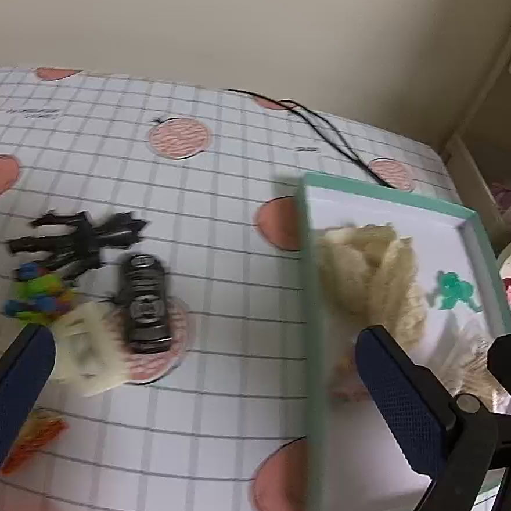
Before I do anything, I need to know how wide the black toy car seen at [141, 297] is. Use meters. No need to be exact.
0.03 meters
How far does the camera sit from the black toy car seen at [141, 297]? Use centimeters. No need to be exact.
22 centimeters
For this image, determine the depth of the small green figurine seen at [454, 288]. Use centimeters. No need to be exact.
28 centimeters
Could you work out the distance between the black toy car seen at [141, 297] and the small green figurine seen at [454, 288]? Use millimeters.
285 millimeters
